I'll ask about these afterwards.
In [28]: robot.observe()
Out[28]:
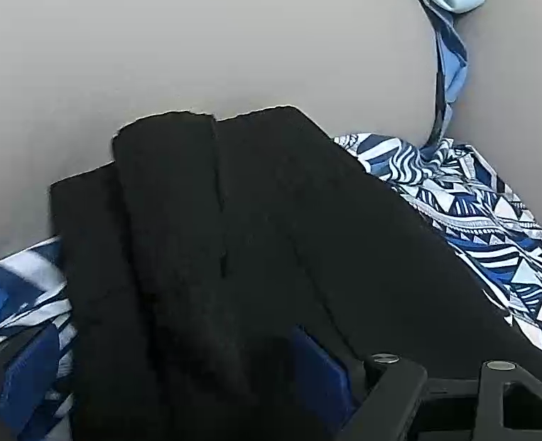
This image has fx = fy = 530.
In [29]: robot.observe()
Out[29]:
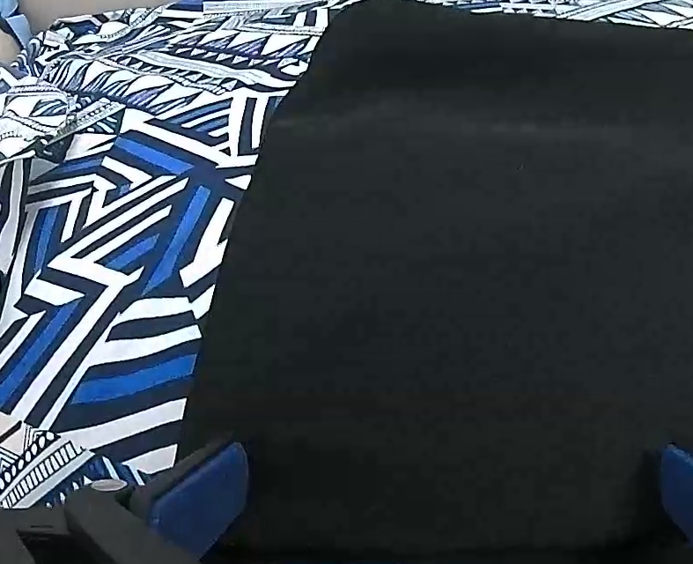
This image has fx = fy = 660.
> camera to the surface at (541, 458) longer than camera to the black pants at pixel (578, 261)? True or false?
False.
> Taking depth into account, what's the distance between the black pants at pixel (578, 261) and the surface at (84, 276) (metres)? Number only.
0.179
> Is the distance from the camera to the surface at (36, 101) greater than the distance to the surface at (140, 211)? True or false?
True.
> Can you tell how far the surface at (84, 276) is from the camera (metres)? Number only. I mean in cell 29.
0.239
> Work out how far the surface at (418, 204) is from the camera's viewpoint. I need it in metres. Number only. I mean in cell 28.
0.361
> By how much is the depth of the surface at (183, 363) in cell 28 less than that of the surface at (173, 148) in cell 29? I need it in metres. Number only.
0.153
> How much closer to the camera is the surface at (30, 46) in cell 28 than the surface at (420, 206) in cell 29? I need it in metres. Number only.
0.072
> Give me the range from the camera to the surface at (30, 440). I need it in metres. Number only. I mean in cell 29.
0.193
